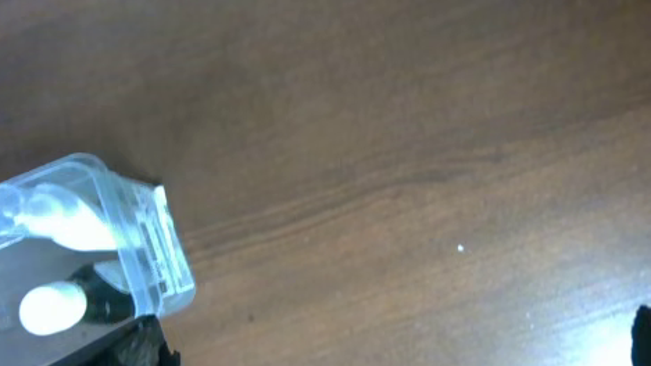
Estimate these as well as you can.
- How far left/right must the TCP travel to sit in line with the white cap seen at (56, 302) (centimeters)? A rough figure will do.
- Left: 21cm
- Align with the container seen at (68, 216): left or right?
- Left
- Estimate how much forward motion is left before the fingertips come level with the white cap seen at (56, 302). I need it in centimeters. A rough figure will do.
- 15cm
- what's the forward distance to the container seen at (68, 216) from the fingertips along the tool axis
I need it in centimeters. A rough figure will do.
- 20cm
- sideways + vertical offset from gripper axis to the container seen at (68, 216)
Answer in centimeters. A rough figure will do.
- Left: 22cm and down: 8cm
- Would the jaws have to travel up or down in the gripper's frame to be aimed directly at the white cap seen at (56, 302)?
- Down
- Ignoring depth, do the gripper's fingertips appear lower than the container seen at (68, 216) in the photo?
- Yes
